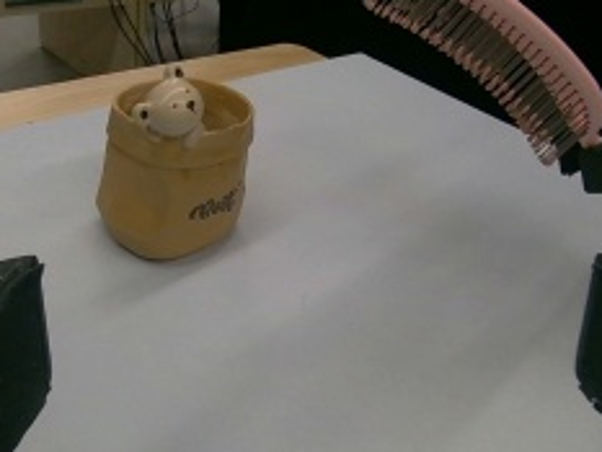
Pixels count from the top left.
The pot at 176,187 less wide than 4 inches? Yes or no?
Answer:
Yes.
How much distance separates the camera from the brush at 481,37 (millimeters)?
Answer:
About 236 millimeters.
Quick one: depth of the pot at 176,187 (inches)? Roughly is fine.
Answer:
The pot at 176,187 sits about 11 inches away.
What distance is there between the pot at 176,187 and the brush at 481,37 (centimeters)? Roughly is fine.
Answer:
Around 16 centimeters.
